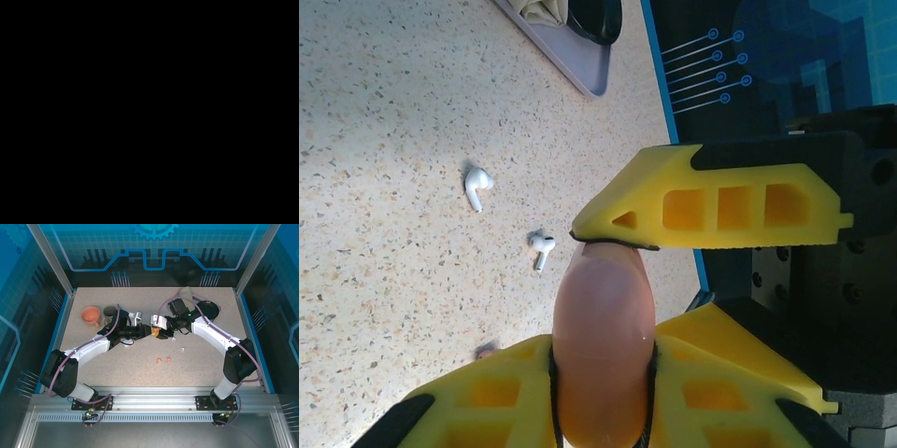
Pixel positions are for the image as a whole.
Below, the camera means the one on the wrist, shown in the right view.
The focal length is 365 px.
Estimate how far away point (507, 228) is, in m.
0.299
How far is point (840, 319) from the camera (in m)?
0.114
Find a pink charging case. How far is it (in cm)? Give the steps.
Pixel: (603, 309)
Edges: (553, 345), (652, 345)
Size in pixels = 652 − 553 = 99 px
Physical size ≈ 1.9 cm
Distance = focal length × physical size ÷ size in pixels = 365 × 1.9 ÷ 99 = 7.0 cm
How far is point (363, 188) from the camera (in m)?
0.210
